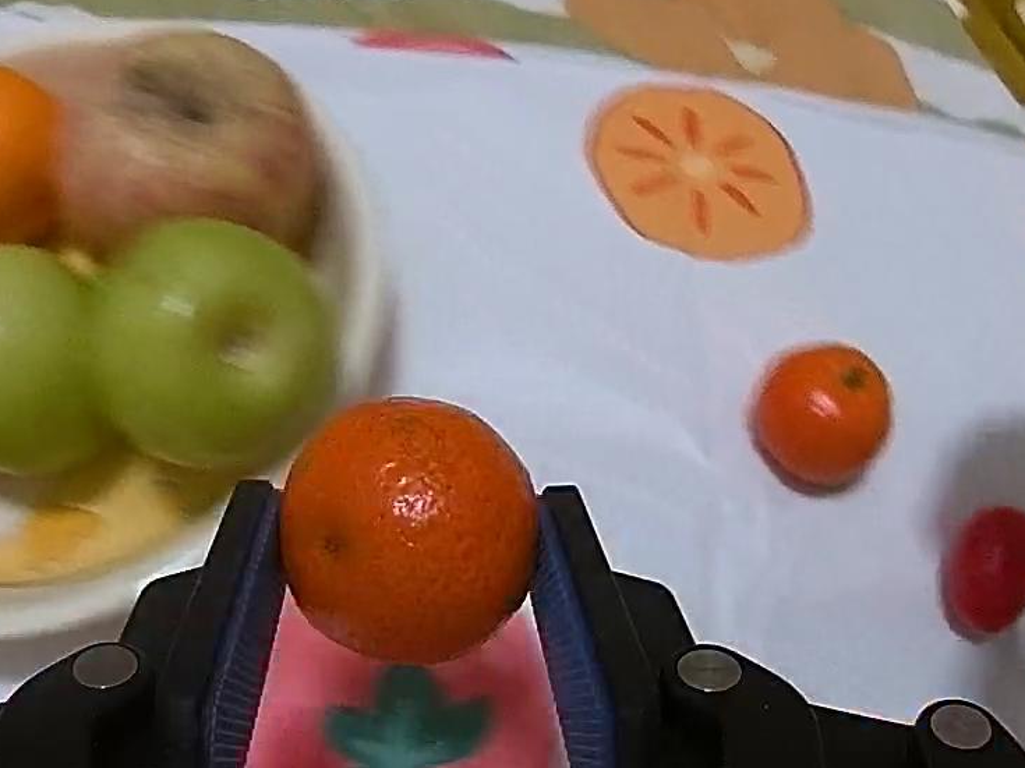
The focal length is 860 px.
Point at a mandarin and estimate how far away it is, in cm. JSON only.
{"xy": [410, 515], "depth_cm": 10.3}
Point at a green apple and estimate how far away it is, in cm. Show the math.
Pixel: (216, 332)
Edge pixels: (214, 219), (214, 469)
Apparent size = 469 - 219 = 250 px
Real size ~ 5.1 cm
Distance from the camera = focal length * real size / apparent size = 860 * 5.1 / 250 = 17.5 cm
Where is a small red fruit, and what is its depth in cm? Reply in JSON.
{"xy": [999, 558], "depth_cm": 18.0}
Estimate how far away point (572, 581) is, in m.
0.10
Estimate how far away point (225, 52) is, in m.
0.22
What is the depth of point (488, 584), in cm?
10.4
